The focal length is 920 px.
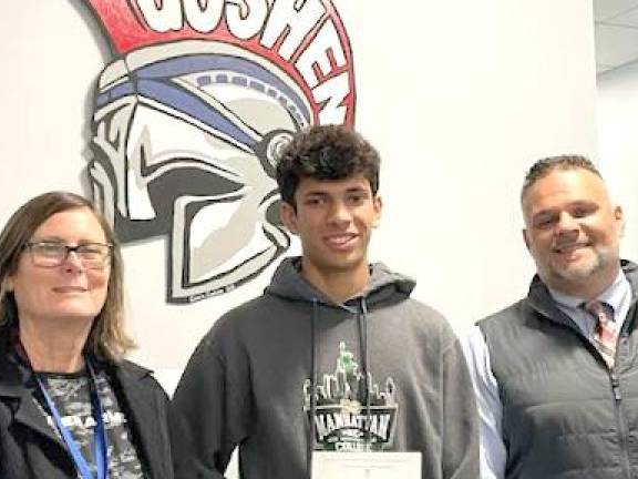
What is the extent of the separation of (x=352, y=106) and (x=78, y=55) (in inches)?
30.7

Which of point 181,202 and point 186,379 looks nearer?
point 186,379

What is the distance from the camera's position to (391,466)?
182 centimetres

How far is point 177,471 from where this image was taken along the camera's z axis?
6.02 feet

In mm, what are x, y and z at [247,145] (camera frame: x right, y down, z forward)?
(-194, -254, 2502)

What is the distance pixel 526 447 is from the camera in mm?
2018

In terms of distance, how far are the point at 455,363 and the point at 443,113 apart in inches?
41.5

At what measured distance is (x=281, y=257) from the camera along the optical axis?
2.52m

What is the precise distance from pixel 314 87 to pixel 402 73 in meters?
0.31

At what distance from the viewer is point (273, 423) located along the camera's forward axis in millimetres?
1849

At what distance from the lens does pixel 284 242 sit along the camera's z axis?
2.52 m

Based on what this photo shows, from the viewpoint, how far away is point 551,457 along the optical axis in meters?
1.99

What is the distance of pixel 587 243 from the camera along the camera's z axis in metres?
2.11

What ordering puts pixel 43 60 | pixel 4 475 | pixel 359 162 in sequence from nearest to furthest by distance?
pixel 4 475, pixel 359 162, pixel 43 60

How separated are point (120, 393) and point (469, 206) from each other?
1.40 meters

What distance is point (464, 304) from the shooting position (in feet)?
9.06

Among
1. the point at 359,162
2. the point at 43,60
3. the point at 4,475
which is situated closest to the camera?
the point at 4,475

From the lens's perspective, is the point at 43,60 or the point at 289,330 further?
the point at 43,60

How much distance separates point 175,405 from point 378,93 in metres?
1.21

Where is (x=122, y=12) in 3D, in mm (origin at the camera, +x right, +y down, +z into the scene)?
(-511, -588, 2390)

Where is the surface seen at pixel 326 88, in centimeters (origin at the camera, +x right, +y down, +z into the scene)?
(2, -43, 261)

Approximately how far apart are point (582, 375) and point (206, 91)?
120 cm

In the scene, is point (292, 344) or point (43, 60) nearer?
point (292, 344)
